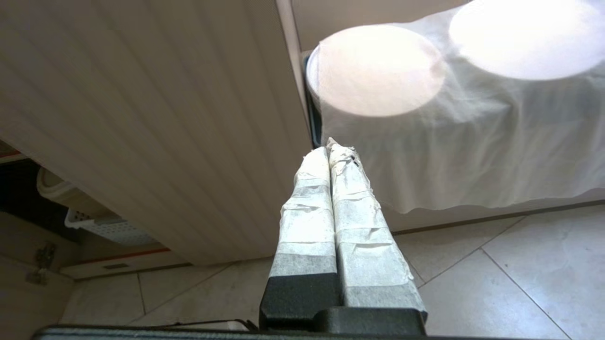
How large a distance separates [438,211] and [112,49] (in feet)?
2.28

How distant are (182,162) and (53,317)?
0.75 metres

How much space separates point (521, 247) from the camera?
764 mm

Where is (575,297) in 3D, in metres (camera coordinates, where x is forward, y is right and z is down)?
(0.685, 0.630, 0.290)

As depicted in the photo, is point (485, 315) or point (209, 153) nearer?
point (209, 153)

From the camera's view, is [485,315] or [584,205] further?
[584,205]

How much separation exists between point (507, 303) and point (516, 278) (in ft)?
0.22

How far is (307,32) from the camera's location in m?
0.65

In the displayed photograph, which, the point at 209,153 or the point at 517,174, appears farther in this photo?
the point at 517,174

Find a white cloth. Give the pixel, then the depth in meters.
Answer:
(472,142), 0.507 meters

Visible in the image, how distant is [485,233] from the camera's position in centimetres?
80.1

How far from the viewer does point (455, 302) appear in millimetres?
720

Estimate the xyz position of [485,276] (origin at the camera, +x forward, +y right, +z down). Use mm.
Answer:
(741, 453, 262)

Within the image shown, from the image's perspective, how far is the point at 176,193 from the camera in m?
0.54

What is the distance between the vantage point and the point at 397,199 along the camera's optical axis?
2.028 feet

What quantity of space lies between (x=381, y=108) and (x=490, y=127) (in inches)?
7.42

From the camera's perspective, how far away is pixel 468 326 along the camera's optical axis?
27.11 inches

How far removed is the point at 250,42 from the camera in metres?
0.31
